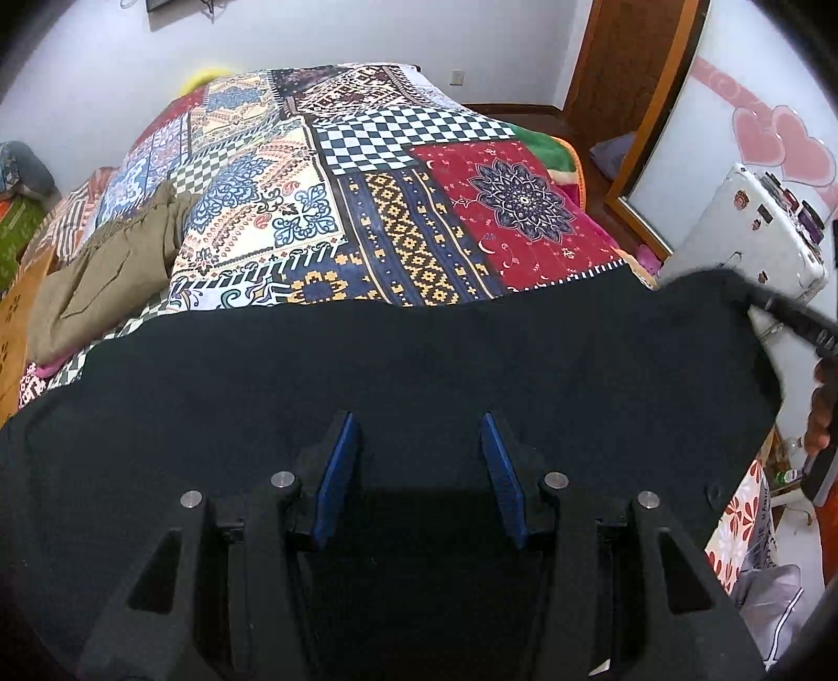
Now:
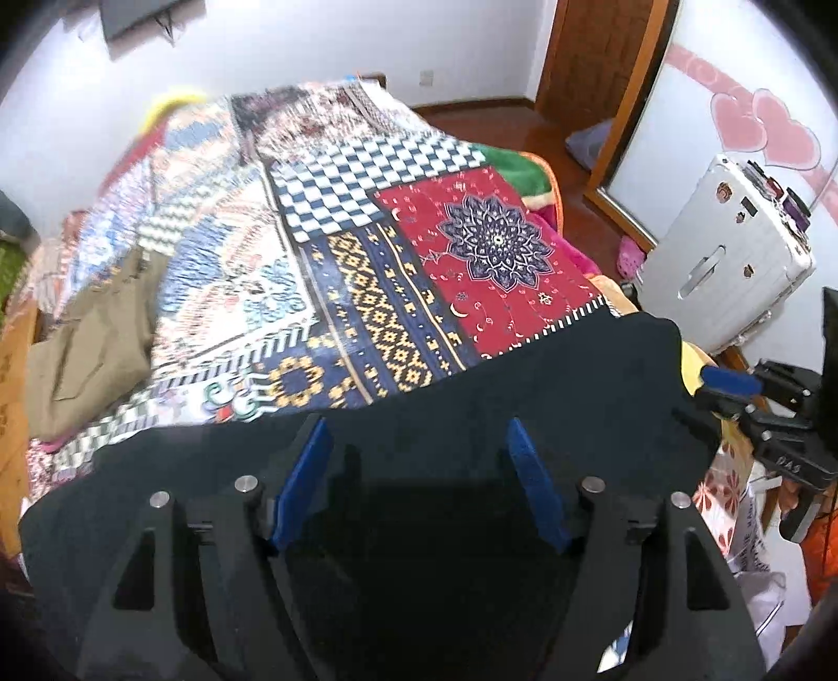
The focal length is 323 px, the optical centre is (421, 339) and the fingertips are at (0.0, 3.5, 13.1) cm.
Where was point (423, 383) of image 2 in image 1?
[450, 302]
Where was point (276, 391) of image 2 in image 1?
[296, 298]
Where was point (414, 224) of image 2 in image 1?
[446, 175]
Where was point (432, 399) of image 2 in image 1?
[454, 326]
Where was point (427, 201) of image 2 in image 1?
[459, 159]
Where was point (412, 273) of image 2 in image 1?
[443, 212]
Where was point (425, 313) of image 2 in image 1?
[453, 245]
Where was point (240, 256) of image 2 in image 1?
[276, 182]
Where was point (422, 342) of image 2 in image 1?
[450, 268]
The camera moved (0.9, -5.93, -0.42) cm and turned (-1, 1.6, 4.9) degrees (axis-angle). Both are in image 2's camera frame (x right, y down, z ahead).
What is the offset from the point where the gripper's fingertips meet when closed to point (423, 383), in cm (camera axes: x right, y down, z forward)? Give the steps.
Match in image 1: (450, 302)
Lens distortion: small
Without the rotation = (450, 302) rotated by (1, -1.6, -4.9) degrees = (437, 294)
Shift in y = 294 − 383 = -89 px
Pixels from centre = 294 − 339 = -45 px
Depth = (focal length × move down − pixels from centre × move ahead) / shift = (323 × (-5.93) − (-45) × (-0.42)) / (-89) = (-1915.39 − 18.9) / (-89) = -1934.29 / (-89) = 21.7 cm
Right of the camera = (x − centre x) × depth / focal length = (423 − 421) × 21.7 / 323 = 0.1 cm
Down from the camera = (y − centre y) × depth / focal length = (383 − 339) × 21.7 / 323 = 3.0 cm
Offset = (right, down, depth) − fingertips = (0.1, 3.0, 21.7) − (0.0, 3.5, 13.1) = (0.1, -0.5, 8.6) cm
Is that point where the fingertips would close? no
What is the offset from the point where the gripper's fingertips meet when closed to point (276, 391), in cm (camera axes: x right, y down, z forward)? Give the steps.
Match in image 1: (296, 298)
Lens distortion: too large to triangulate
Depth by eye ≈ 20.4 cm
Right of the camera ≈ -10.0 cm
Down from the camera ≈ 3.6 cm
Offset = (right, down, depth) − fingertips = (-10.0, 3.6, 20.4) − (0.0, 3.5, 13.1) = (-10.0, 0.1, 7.3) cm
Is that point where the fingertips would close? no
